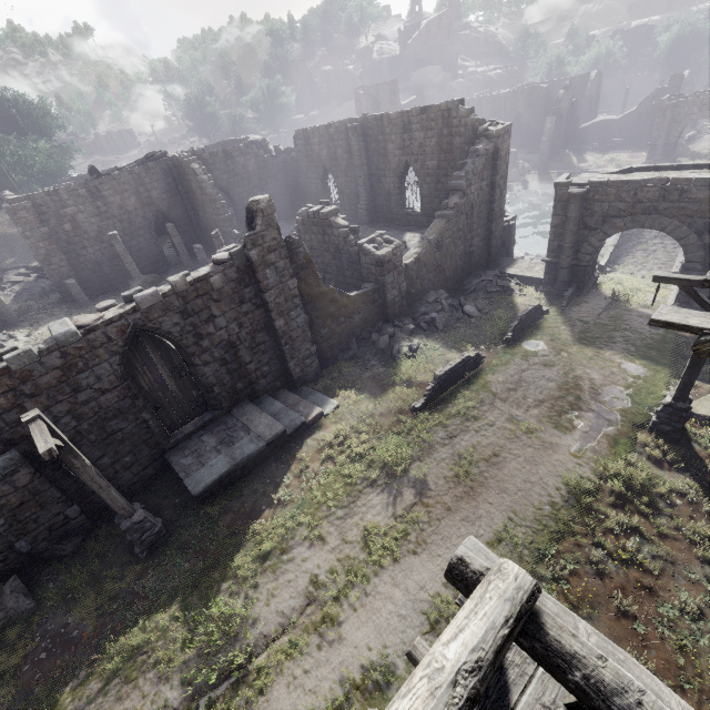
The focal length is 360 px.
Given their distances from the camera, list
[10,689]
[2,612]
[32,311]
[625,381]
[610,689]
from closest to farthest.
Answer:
1. [610,689]
2. [10,689]
3. [2,612]
4. [625,381]
5. [32,311]

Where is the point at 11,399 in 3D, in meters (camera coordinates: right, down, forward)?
(-7.96, 1.04, 8.23)

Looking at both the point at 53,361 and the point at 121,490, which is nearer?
the point at 53,361

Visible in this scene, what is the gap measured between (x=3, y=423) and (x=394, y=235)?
71.0 feet

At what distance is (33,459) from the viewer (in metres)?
8.88

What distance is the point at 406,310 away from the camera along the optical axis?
58.6 ft

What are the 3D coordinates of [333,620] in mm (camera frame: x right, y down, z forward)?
(-447, 5485, 7328)

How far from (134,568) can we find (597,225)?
21.8 metres

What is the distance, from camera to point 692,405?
10.9 meters

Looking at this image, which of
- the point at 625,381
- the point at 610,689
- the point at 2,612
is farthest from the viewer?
the point at 625,381

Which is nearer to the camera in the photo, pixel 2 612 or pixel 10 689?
pixel 10 689

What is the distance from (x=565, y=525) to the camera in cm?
843

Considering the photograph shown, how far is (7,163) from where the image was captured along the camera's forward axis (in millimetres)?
30219

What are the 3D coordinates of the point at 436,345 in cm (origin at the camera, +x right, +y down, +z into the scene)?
(358, -41, 1560)

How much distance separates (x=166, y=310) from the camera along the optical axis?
1000 cm

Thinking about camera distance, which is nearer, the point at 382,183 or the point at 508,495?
the point at 508,495

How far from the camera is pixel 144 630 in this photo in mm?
7801

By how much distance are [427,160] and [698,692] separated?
2388 cm

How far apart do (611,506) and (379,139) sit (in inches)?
940

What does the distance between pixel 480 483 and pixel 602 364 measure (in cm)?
733

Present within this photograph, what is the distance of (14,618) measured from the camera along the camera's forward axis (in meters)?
8.57

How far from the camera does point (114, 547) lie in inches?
379

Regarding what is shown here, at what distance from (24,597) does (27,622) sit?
2.07ft
